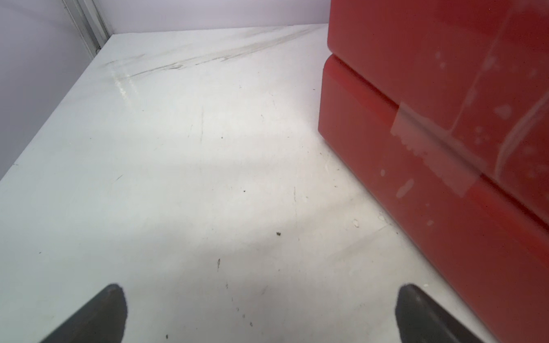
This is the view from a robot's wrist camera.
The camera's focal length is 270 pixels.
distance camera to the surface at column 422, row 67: 12.3 cm.
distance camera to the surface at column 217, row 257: 18.8 cm.
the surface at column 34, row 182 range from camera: 23.1 cm.
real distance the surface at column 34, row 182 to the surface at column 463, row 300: 32.7 cm.
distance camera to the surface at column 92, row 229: 20.3 cm.
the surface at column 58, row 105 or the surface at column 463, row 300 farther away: The surface at column 58, row 105.
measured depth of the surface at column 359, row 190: 21.3 cm.
